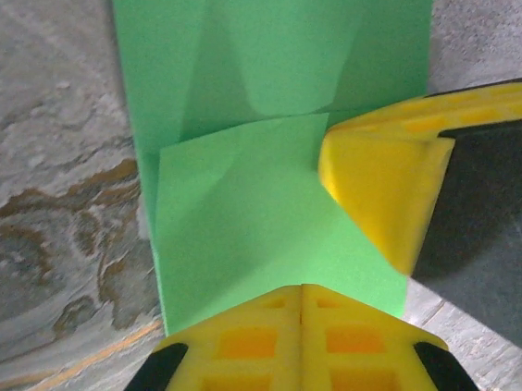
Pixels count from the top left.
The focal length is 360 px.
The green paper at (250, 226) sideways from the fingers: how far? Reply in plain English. For the fingers to line up with the green paper at (250, 226), the hand should shift 0.5 inches to the left.
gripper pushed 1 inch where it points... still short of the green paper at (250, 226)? no
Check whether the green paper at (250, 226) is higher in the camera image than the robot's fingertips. Yes.
